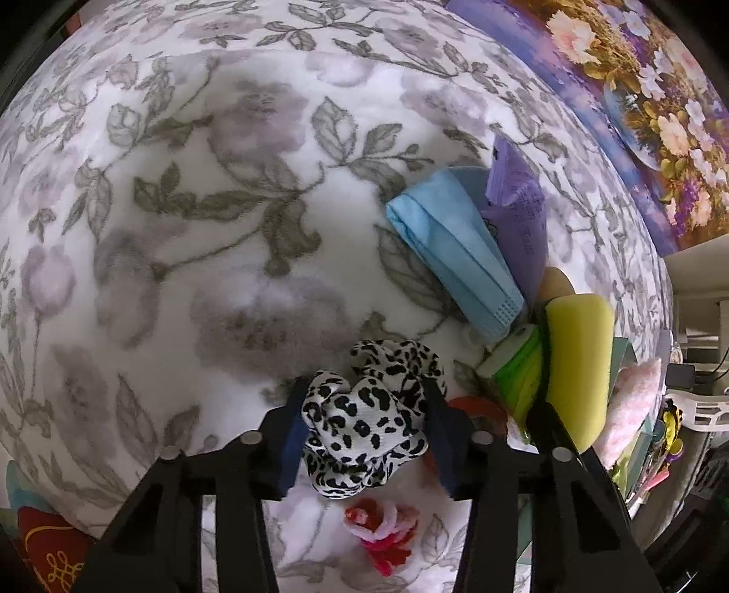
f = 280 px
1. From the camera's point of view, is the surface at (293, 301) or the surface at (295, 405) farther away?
surface at (293, 301)
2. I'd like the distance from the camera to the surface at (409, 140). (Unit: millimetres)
150
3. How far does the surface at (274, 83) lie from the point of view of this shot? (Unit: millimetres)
125
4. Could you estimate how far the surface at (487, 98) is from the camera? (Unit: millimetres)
158
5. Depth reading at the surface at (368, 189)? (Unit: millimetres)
141
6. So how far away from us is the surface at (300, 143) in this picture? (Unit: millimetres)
131
